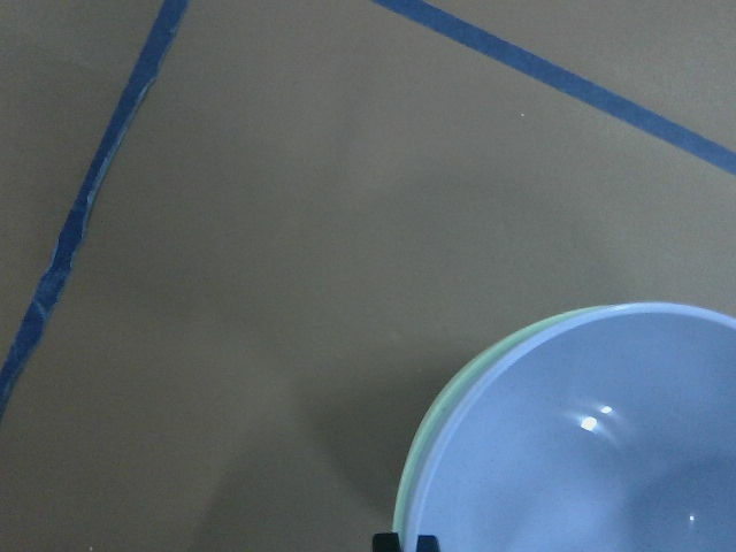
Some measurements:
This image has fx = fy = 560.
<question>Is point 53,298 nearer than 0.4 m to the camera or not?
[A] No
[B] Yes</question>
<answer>[B]</answer>
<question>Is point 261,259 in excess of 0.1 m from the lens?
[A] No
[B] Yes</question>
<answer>[B]</answer>
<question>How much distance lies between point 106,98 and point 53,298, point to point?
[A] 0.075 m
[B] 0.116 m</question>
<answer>[A]</answer>
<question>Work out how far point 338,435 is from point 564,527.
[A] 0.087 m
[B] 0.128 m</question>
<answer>[A]</answer>
